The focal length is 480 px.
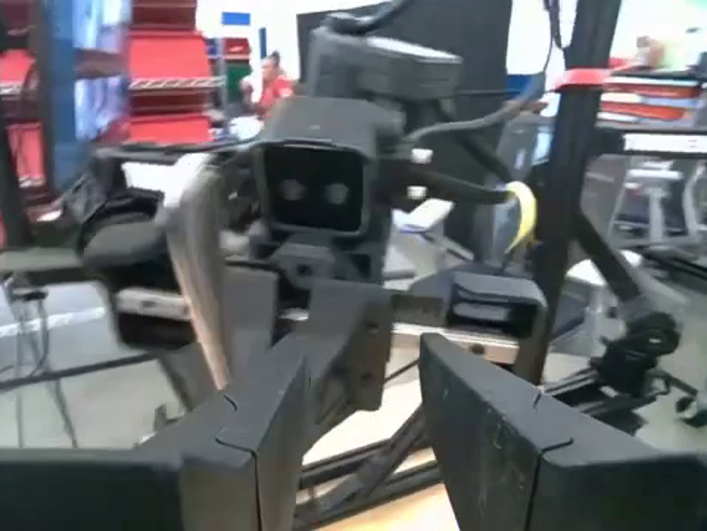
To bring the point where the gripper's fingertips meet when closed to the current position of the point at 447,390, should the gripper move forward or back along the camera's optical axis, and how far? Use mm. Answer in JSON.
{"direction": "back", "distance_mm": 20}

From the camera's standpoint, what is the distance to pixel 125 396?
1.88 m

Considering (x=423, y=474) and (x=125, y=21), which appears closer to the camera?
(x=423, y=474)

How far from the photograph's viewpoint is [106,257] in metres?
0.19

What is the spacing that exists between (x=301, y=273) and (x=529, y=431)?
0.14 metres

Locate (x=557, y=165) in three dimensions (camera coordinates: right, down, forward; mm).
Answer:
(202, -99, 488)

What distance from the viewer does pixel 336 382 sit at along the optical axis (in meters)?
0.17

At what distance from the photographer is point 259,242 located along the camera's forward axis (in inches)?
7.91

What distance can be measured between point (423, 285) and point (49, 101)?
2.224ft

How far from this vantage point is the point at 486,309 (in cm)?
19.7

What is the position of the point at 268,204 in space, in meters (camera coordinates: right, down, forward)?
(-0.035, -0.025, 0.196)

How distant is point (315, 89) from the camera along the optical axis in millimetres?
248

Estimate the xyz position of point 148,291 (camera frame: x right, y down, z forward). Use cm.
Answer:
(-9.0, 1.1, 20.3)

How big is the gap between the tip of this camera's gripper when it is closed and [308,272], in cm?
8.7

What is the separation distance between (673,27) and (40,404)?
153.35 inches

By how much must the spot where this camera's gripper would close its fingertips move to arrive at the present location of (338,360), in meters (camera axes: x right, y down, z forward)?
(-0.009, 0.013, 0.058)

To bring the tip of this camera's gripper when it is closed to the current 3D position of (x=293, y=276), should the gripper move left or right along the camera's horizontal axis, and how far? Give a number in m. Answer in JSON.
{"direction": "left", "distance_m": 0.027}

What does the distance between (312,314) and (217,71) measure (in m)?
2.12

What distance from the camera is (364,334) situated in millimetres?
179

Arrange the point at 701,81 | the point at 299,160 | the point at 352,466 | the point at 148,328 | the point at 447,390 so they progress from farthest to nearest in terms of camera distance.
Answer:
the point at 701,81
the point at 352,466
the point at 148,328
the point at 299,160
the point at 447,390

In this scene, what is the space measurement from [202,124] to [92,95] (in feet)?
4.33

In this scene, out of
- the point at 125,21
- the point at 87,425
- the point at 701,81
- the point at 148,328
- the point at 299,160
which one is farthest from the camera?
the point at 701,81

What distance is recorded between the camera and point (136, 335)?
21.7 centimetres

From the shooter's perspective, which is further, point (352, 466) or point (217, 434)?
point (352, 466)

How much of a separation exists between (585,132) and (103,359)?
2173 millimetres

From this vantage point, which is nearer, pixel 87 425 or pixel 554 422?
pixel 554 422

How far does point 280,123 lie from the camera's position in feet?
0.59
